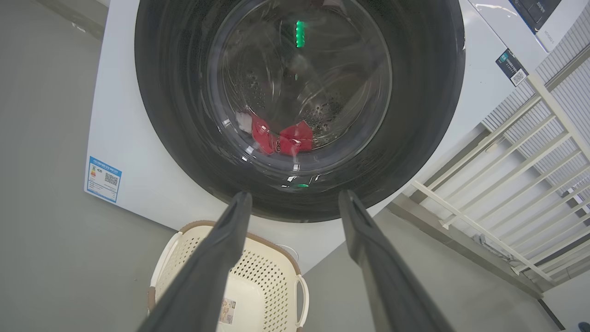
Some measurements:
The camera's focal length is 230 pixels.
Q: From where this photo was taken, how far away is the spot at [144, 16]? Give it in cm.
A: 29.6 cm
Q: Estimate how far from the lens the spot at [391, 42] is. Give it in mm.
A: 313 mm
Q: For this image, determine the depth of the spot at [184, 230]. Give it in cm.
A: 44.6 cm
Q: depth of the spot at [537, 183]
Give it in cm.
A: 127.5 cm
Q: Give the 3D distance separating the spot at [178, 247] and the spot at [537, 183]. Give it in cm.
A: 188.1 cm
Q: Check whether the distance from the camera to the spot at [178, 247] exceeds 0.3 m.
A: yes
